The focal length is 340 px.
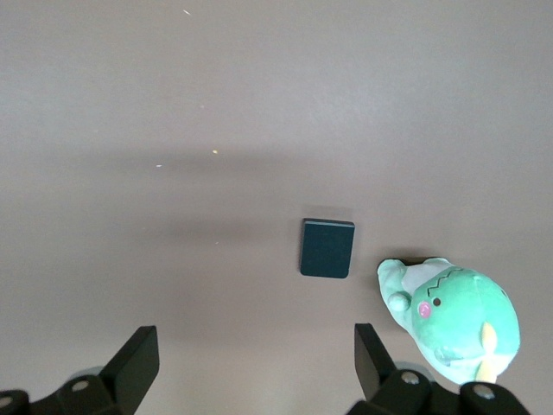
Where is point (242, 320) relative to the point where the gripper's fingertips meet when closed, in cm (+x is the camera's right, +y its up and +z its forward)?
(-4.6, -11.5, 36.1)

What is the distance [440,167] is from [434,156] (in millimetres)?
17

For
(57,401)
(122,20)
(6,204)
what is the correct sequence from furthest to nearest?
(6,204) → (122,20) → (57,401)

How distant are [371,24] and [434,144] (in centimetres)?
17.6

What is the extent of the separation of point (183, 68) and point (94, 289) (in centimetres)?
36.0

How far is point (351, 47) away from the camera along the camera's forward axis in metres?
0.425

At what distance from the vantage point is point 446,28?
1.366ft

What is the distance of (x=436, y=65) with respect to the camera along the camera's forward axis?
0.427 metres

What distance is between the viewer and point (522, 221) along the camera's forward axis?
0.471 meters

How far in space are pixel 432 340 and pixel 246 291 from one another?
26.9cm

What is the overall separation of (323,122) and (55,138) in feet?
1.229

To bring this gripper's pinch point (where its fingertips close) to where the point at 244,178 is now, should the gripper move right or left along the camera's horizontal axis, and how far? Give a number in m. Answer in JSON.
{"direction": "left", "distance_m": 0.036}

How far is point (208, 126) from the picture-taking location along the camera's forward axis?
0.456 metres

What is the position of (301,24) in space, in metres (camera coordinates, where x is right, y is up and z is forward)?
(0.029, 0.234, 0.421)

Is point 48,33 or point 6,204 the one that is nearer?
point 48,33

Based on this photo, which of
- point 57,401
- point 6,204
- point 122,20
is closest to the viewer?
point 57,401

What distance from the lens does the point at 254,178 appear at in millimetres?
471

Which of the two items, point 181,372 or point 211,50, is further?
point 181,372

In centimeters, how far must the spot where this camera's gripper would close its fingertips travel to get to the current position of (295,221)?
32.5

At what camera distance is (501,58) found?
16.61 inches

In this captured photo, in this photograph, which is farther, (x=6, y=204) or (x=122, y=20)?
(x=6, y=204)

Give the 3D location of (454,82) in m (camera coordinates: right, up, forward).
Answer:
(0.229, 0.164, 0.431)

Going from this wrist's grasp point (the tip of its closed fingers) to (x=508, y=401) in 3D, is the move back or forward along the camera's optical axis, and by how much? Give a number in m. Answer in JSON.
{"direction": "back", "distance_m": 0.072}

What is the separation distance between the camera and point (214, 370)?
0.548 metres

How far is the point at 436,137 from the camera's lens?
1.472 feet

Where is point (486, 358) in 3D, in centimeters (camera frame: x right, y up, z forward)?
(19.9, -14.4, 31.8)

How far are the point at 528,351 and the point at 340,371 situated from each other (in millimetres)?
296
